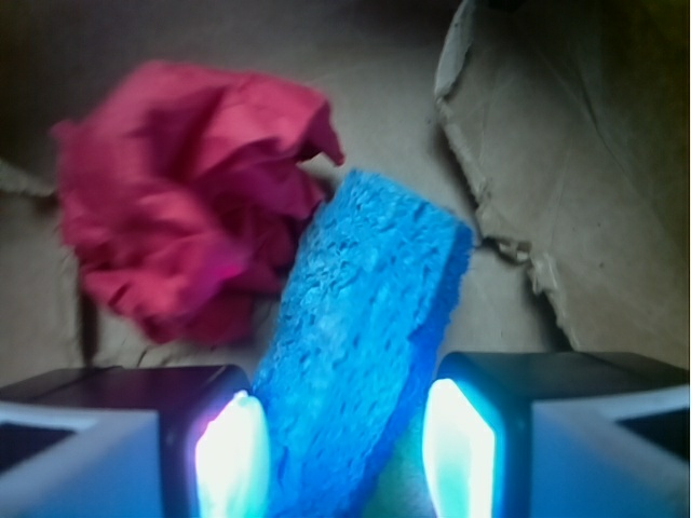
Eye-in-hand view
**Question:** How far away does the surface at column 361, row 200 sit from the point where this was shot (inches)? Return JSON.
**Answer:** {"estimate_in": 2.6}

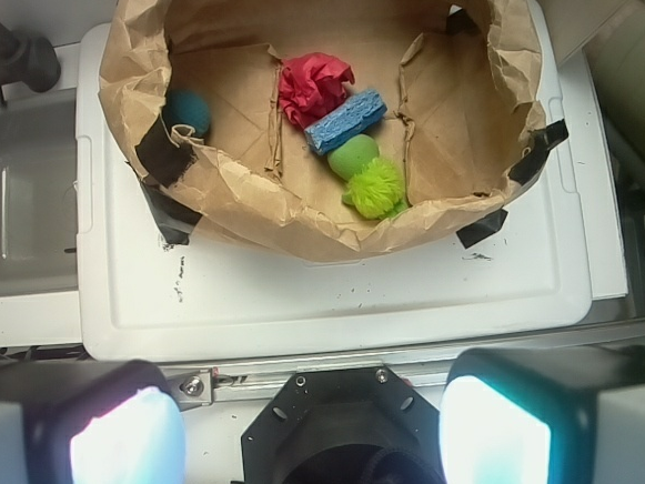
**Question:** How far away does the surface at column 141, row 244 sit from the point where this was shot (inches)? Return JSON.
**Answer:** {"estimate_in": 11.3}

